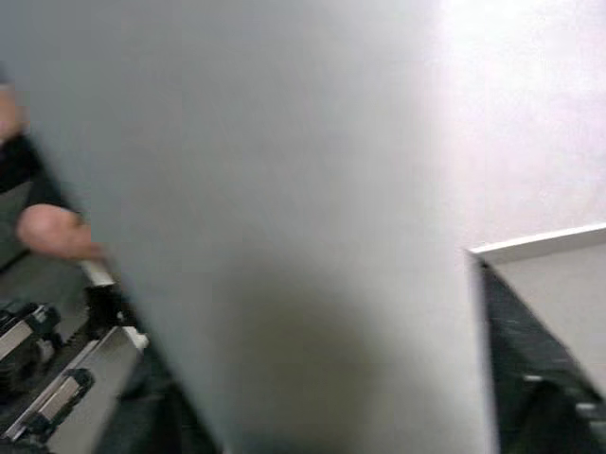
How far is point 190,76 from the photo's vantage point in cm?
7.3

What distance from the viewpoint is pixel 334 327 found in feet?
0.193

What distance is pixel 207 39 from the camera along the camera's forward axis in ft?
0.236

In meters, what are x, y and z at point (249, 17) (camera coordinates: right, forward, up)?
(-0.010, 0.071, 0.037)

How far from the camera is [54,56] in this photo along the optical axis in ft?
0.242

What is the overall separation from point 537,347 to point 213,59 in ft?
0.250

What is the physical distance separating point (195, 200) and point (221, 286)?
0.013 m

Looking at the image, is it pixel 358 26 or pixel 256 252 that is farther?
pixel 358 26

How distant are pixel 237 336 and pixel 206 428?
18 millimetres

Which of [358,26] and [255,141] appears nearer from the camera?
[255,141]

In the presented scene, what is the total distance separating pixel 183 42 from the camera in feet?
0.237

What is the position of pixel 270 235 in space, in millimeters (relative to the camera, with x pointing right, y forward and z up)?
(-4, 55, -3)

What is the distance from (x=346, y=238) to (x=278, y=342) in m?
0.020

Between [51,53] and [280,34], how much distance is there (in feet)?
0.146

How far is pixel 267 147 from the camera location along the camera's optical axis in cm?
5.4

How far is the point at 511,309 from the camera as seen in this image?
6.7 centimetres

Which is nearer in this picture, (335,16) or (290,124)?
(290,124)

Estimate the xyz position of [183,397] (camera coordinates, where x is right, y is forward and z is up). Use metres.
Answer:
(-0.020, 0.064, -0.030)

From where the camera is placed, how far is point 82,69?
0.241ft

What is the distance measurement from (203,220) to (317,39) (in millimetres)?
31

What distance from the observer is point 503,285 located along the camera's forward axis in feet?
0.243
